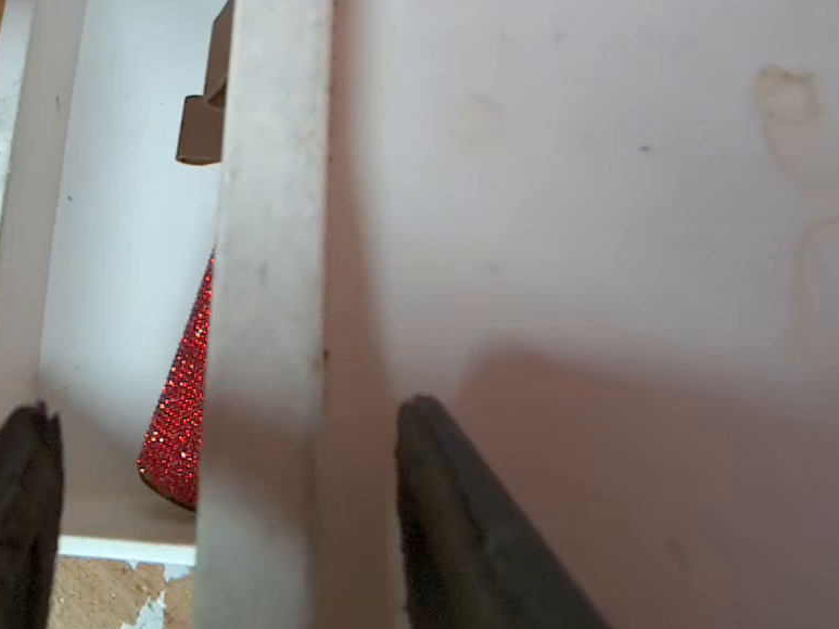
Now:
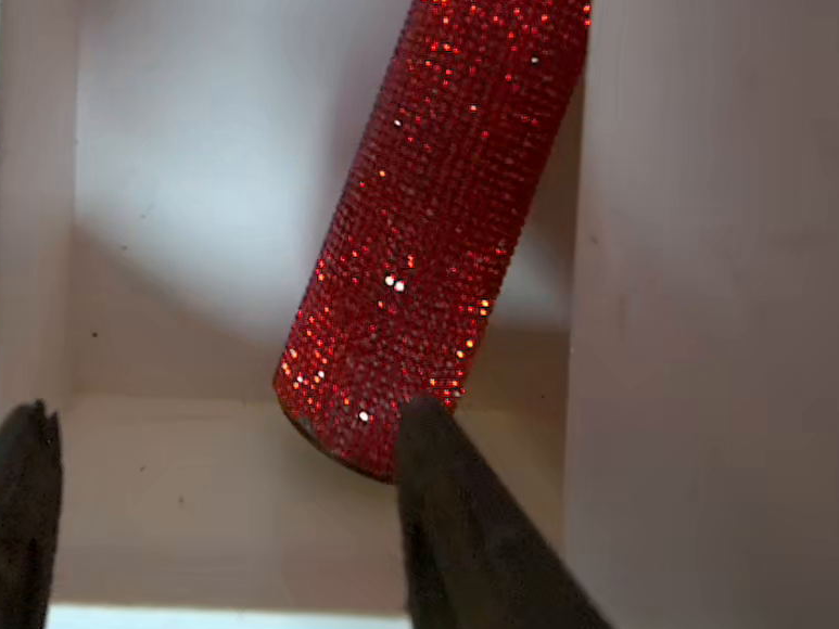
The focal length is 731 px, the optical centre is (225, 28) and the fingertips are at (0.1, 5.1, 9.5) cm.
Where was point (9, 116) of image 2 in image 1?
[1, 277]
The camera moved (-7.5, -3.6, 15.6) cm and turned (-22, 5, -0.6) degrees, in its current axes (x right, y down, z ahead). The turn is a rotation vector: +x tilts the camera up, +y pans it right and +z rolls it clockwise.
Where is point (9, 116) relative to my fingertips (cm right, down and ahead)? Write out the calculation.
Match in image 1: (1, 277)
Lens distortion: small, but non-square pixels can throw off triangulation
Depth by eye ≈ 13.1 cm
Right of the camera = (x − centre x) × depth ÷ focal length = (9 − 225) × 13.1 ÷ 731 = -3.9 cm
Down from the camera = (y − centre y) × depth ÷ focal length = (116 − 28) × 13.1 ÷ 731 = 1.6 cm
From the fingertips = (right, down, depth) − fingertips = (-3.9, 1.6, 13.1) − (0.1, 5.1, 9.5) = (-4.0, -3.5, 3.6) cm
If I closed now, would that point be between the fingertips? no
